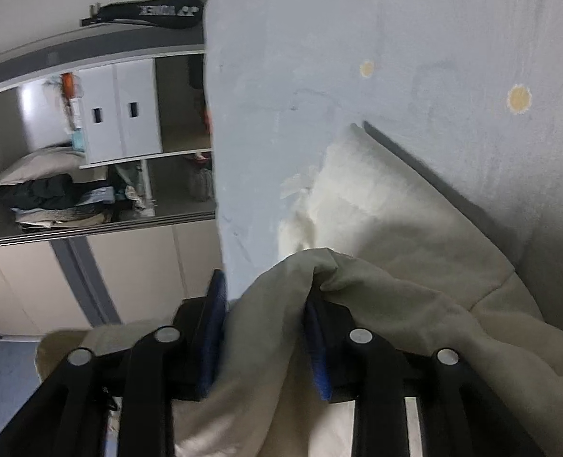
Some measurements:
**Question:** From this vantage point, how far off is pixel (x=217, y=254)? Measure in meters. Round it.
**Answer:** The camera is 1.7 m from pixel (x=217, y=254).

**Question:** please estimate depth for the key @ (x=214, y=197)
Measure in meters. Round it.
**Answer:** I can't find the key in this picture.

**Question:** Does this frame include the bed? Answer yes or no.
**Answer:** yes

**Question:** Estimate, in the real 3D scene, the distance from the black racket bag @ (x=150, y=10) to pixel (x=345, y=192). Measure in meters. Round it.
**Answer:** Around 1.8 m, point to point.

